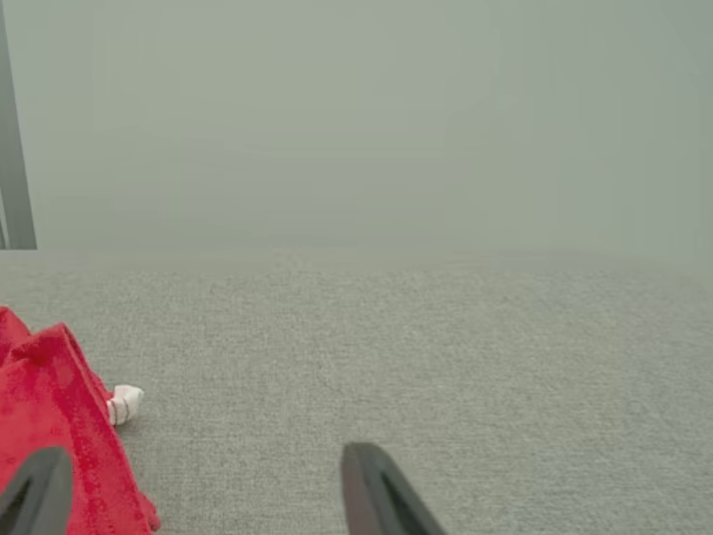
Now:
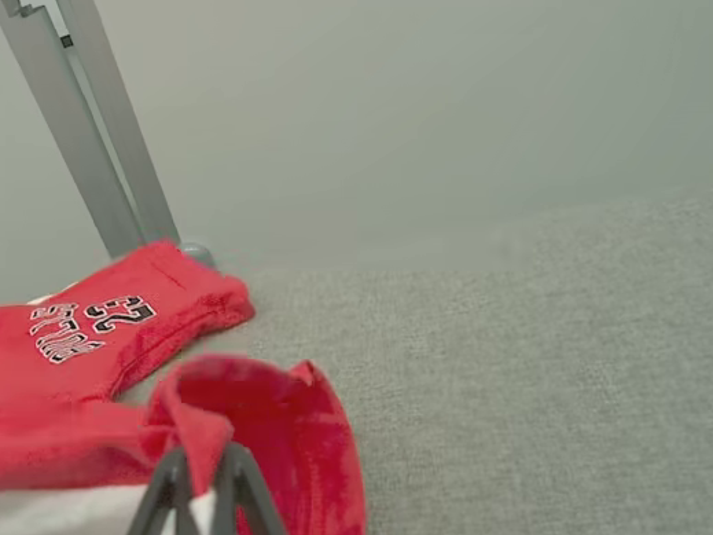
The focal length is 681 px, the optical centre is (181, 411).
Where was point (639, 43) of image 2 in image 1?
[380, 176]
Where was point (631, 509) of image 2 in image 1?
[320, 349]
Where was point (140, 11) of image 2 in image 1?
[43, 59]
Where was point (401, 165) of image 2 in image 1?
[217, 226]
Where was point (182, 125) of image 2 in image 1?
[57, 155]
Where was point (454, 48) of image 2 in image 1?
[263, 149]
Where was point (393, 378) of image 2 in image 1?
[201, 293]
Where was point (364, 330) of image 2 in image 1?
[186, 272]
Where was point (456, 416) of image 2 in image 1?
[236, 310]
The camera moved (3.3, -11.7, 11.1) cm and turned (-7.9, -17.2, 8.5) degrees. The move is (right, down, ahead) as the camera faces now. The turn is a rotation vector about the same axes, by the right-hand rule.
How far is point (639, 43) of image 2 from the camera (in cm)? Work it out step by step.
Same point in image 1: (380, 176)
Lens distortion: too large to triangulate
Estimated depth ≈ 46.9 cm
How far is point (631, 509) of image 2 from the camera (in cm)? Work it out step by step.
Same point in image 1: (320, 349)
Lens distortion: small
With the camera's turn undone = (320, 349) rotated by (7.9, 17.2, -8.5) degrees = (541, 199)
Disparity in y = 199 - 509 = -310 px
Pixels from centre = 199 - 411 = -212 px
Depth = (focal length × move down - pixels from centre × move ahead) / disparity = (681 × (-11.7) - (-212) × 11.1) / (-310) = (-7967.7 - (-2353.2)) / (-310) = -5614.5 / (-310) = 18.1 cm
